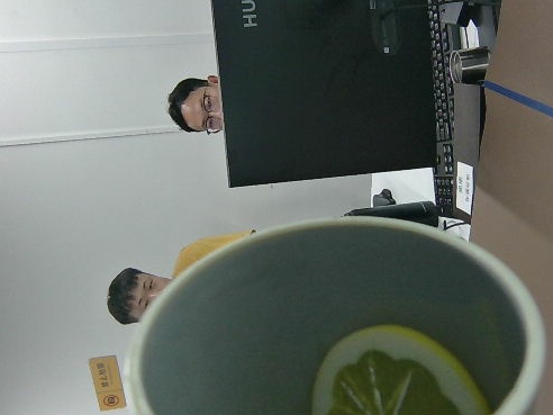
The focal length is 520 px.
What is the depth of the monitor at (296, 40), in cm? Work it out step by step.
Actual size: about 31.4 cm
Endpoints: (216, 48), (427, 28)
Size in the image = sqrt((427 - 216)^2 + (48 - 28)^2) = 212 px
Depth = focal length * actual size / size in the image = 520 * 31.4 / 212 = 77.0 cm
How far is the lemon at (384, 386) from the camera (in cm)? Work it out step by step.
Actual size: about 4.5 cm
Endpoints: (315, 386), (476, 386)
Size in the image = 476 - 315 = 161 px
Depth = focal length * actual size / size in the image = 520 * 4.5 / 161 = 14.5 cm
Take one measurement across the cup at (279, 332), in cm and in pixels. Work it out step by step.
Actual size: about 9.4 cm
Endpoints: (136, 332), (543, 332)
Size in the image = 543 - 136 = 407 px
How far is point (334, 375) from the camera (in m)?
0.151
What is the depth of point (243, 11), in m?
0.706
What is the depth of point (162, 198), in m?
2.584
